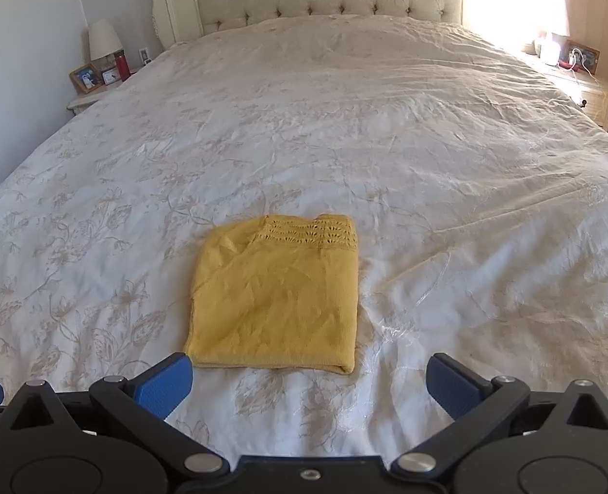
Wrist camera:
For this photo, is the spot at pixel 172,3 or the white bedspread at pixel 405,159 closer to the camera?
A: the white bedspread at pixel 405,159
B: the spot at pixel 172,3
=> A
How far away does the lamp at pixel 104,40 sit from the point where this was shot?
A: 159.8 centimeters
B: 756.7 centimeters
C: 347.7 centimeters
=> A
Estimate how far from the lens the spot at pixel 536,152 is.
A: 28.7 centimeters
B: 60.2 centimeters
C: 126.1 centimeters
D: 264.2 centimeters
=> B
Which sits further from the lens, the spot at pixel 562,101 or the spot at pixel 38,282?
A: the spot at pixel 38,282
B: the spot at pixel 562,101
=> B
